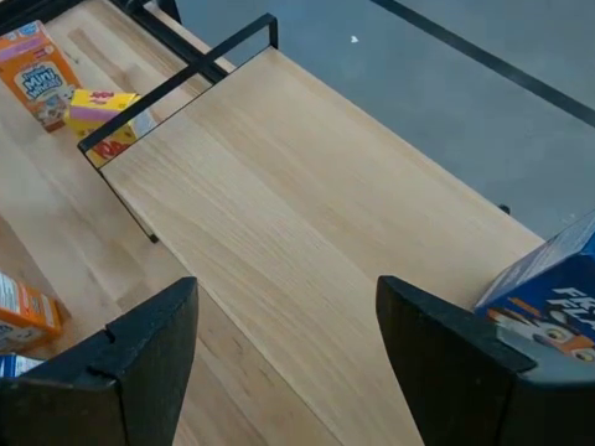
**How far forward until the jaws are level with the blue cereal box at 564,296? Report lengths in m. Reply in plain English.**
Measured along the approach axis, the fingertips are short of the blue cereal box at 564,296 by 0.056 m.

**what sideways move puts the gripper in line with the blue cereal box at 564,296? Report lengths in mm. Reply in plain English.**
The side-to-side move that centers the gripper on the blue cereal box at 564,296 is 124 mm right.

